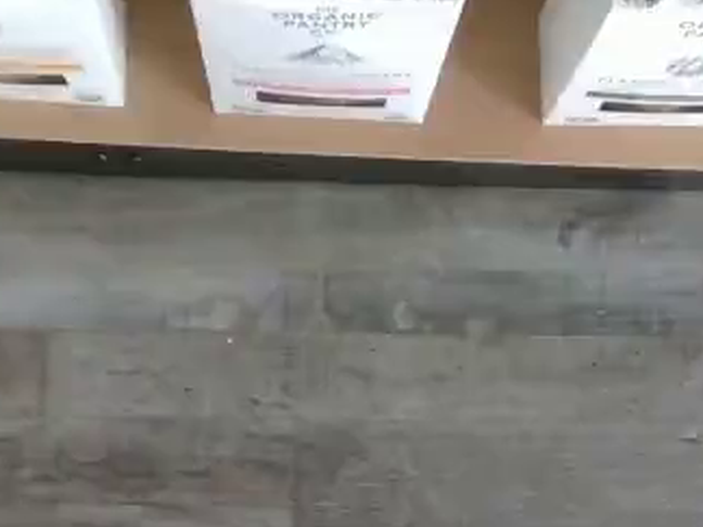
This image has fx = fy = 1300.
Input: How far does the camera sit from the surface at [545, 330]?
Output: 812 mm.
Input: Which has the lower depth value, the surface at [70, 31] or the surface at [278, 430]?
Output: The surface at [70, 31].
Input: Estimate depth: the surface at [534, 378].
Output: 805 mm.
